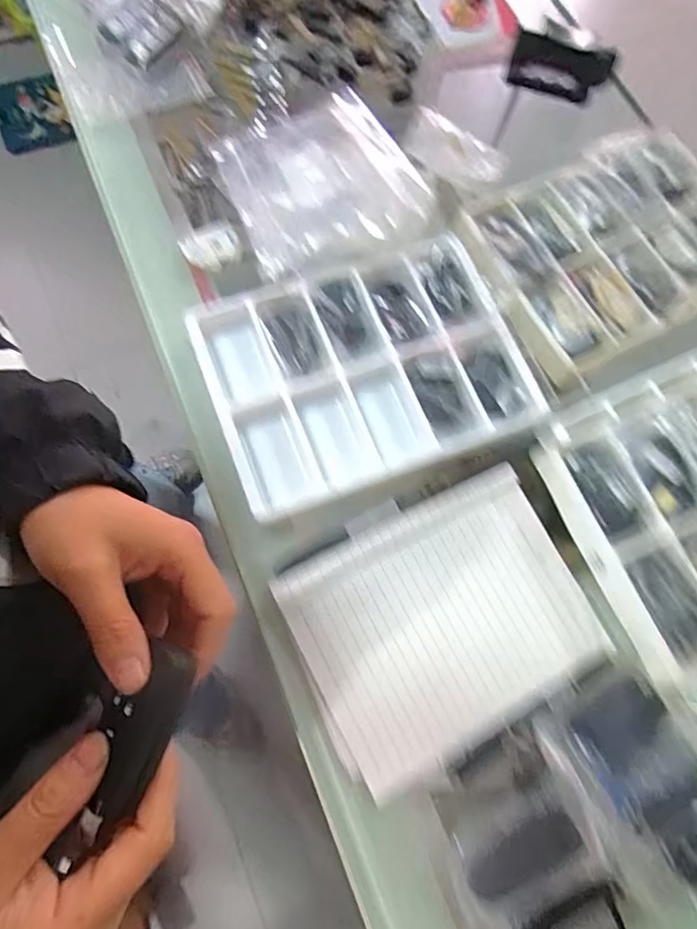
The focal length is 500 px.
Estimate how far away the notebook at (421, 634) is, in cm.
34.6
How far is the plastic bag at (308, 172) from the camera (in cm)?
41.9
